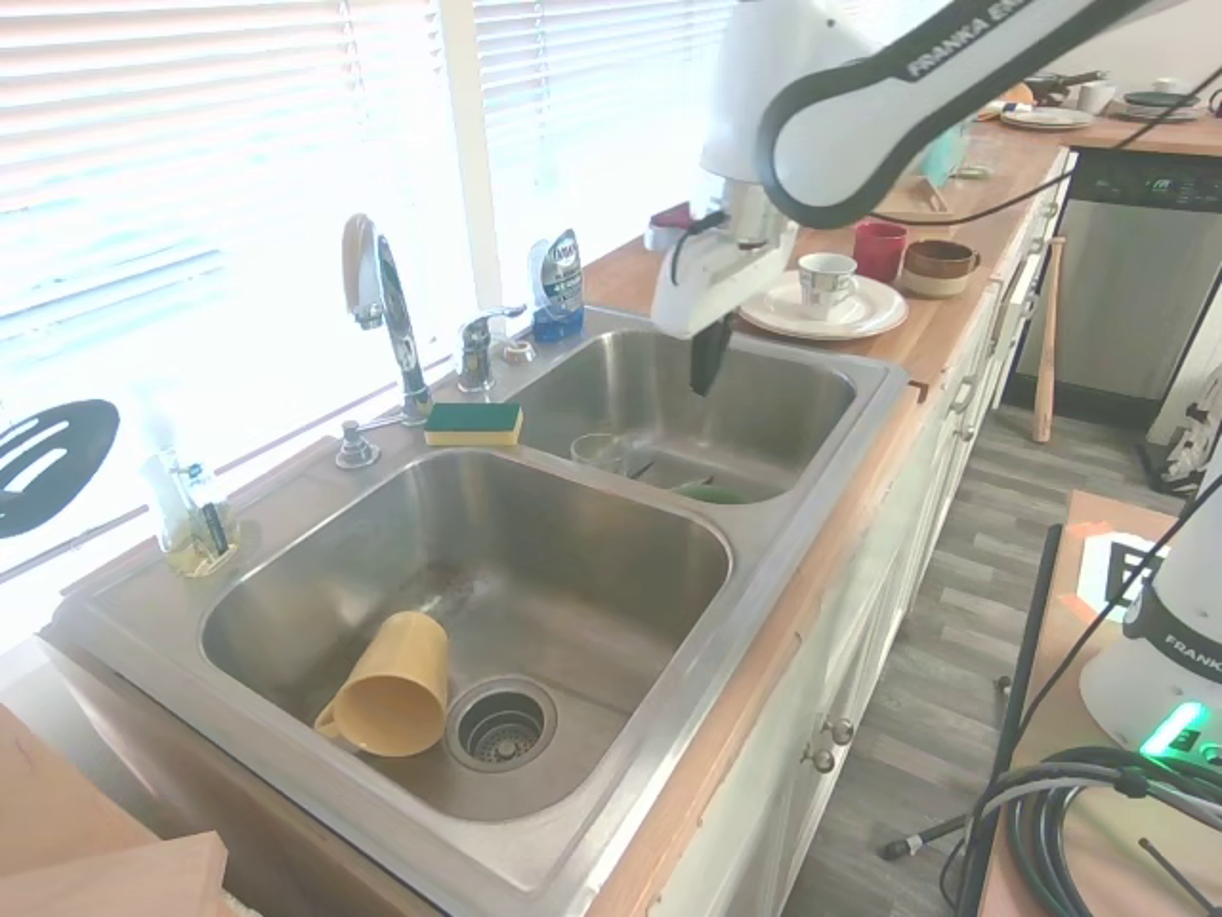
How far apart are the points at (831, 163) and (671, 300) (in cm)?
17.9
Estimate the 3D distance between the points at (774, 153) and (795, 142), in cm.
1.7
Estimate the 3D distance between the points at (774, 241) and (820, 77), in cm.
24.4
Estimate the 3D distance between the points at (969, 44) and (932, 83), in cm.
2.6
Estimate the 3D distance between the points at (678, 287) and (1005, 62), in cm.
26.8
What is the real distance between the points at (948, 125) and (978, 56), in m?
0.039
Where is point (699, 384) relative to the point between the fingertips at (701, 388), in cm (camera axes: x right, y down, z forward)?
-0.3, -0.3, -1.3
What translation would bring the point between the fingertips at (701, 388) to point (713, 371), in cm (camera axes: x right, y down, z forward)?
0.9, -1.5, -2.4
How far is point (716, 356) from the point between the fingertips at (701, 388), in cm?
4.5
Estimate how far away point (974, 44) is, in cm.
43.8
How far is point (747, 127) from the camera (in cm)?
58.5
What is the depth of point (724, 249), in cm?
63.6
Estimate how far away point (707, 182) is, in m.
0.625
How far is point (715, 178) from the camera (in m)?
0.618
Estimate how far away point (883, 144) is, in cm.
47.5
